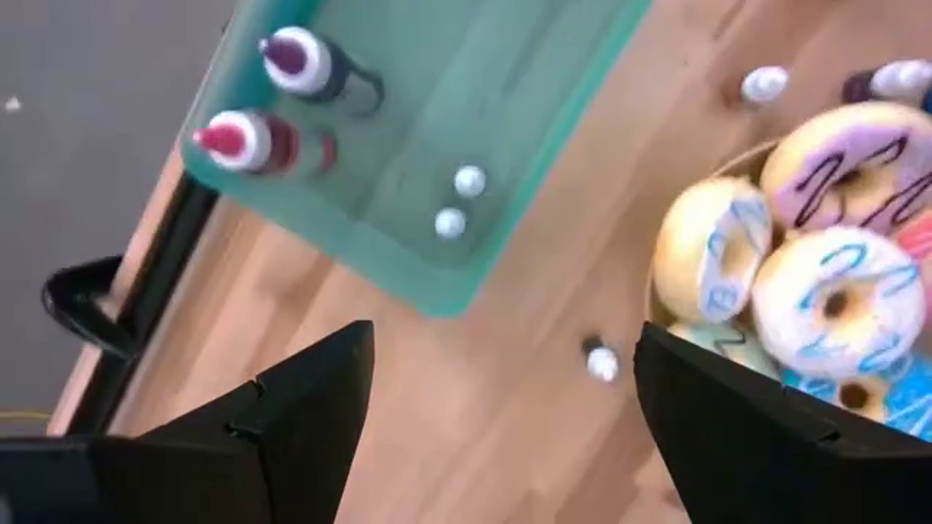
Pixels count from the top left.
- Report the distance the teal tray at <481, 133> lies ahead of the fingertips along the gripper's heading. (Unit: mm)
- 220mm in the pointing direction.
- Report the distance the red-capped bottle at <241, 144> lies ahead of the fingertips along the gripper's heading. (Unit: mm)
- 133mm in the pointing direction.
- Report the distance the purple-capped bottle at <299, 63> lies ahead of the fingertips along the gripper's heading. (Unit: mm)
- 136mm in the pointing direction.
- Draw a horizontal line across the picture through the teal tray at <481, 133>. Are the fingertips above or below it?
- In the picture, the fingertips are below the teal tray at <481, 133>.
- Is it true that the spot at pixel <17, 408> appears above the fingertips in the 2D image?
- No.
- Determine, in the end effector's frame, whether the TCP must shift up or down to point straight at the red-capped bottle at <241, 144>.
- The gripper should go up.
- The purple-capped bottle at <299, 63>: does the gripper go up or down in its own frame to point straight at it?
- The gripper should go up.
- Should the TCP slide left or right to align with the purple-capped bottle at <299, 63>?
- It's left for the purple-capped bottle at <299, 63>.
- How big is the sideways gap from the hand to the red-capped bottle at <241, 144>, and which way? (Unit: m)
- About 0.120m left, I think.
